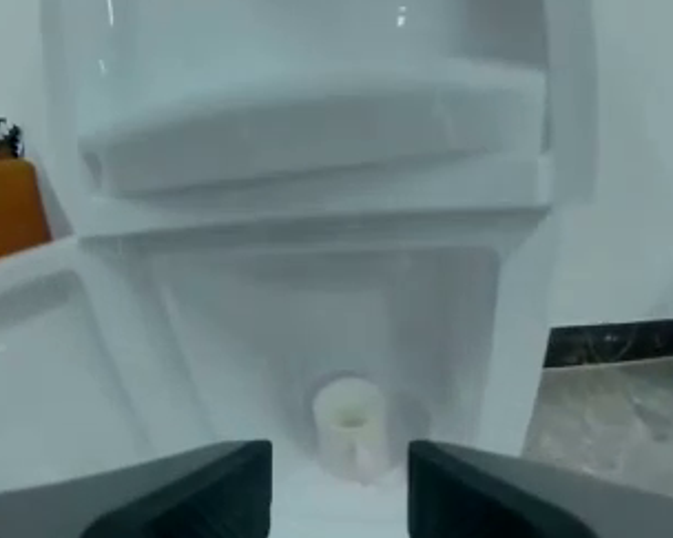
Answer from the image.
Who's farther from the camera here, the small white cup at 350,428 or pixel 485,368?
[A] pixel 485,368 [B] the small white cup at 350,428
B
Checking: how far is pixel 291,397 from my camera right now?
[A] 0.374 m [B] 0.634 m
A
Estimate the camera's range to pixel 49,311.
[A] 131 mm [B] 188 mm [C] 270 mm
B
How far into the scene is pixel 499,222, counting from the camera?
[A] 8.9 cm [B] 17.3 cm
B
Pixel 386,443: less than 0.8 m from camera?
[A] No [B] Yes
B
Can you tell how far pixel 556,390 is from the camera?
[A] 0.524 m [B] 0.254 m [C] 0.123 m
A
